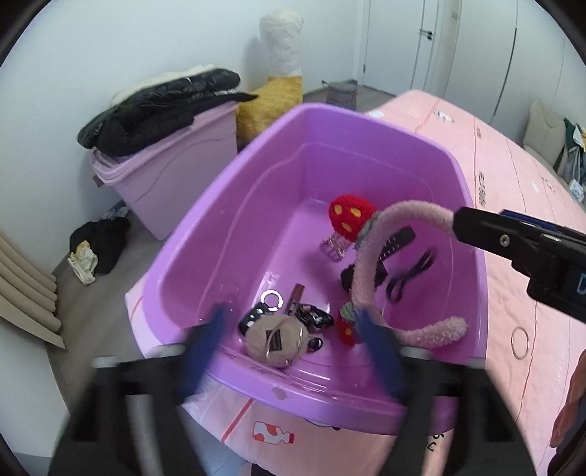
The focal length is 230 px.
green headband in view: No.
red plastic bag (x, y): Red plastic bag not visible.
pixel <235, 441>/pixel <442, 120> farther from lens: Pixel <442, 120>.
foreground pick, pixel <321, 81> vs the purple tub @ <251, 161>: The purple tub @ <251, 161>.
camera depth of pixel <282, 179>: 12.2 in.
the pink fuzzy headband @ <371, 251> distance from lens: 10.0 in.
